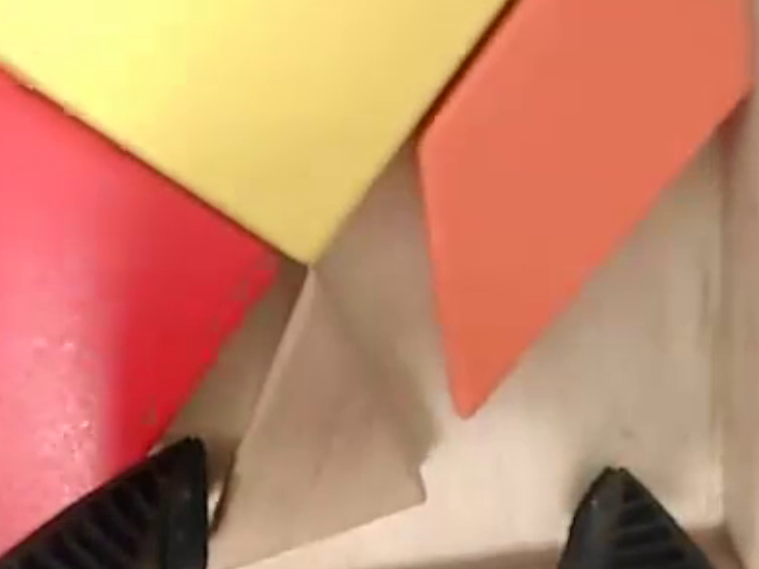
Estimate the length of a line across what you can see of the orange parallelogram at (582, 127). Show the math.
True size ≈ 2.6 cm
Edge pixels: (479, 53), (664, 186)
Size in the image = √((664 − 479)² + (186 − 53)²) = 228 px
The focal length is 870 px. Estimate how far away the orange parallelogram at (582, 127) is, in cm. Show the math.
Distance from the camera = focal length × true size ÷ size in the image = 870 × 2.6 ÷ 228 = 9.9 cm
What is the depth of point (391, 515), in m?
0.118
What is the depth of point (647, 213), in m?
0.105
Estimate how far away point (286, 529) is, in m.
0.119
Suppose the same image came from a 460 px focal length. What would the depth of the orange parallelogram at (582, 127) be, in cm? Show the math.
Distance from the camera = focal length × true size ÷ size in the image = 460 × 2.6 ÷ 228 = 5.2 cm
